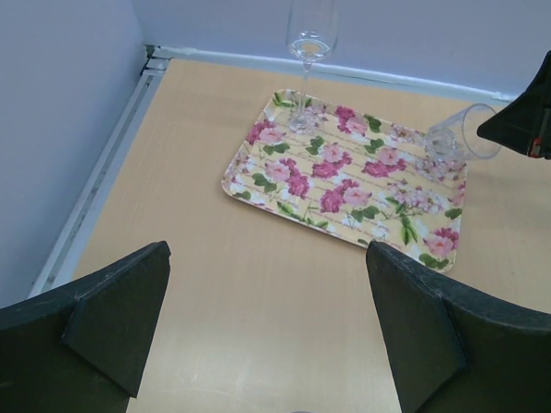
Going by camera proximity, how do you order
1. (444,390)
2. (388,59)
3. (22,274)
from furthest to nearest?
1. (388,59)
2. (22,274)
3. (444,390)

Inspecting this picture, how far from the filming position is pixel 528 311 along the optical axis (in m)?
0.076

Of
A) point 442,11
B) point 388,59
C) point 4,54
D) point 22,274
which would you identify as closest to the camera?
point 4,54

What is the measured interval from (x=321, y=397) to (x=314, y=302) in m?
0.093

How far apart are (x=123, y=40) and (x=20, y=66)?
22.3 centimetres

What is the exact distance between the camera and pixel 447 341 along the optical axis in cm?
7.9

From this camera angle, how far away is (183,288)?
0.393m

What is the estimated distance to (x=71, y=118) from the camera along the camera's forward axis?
46.4 centimetres

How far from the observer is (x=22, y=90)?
1.244 feet

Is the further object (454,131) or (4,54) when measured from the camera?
(454,131)

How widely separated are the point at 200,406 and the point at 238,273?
135 millimetres

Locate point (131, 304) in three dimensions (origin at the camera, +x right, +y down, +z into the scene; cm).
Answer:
(-4.5, 3.1, 11.4)

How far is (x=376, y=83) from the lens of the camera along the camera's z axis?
60.9 cm

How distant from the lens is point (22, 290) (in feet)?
1.363

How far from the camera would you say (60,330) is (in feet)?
0.259

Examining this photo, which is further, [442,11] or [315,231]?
[442,11]

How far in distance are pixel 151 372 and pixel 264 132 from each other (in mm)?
331

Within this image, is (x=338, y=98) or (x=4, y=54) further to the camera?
(x=338, y=98)

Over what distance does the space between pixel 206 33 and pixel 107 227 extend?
37.0 centimetres

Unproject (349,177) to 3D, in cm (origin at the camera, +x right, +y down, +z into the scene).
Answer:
(9.9, -3.9, 48.2)

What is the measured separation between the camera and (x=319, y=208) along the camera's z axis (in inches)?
17.87

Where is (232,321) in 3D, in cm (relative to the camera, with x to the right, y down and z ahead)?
(-4.4, 12.0, 37.7)

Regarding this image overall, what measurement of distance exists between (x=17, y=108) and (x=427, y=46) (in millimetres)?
566
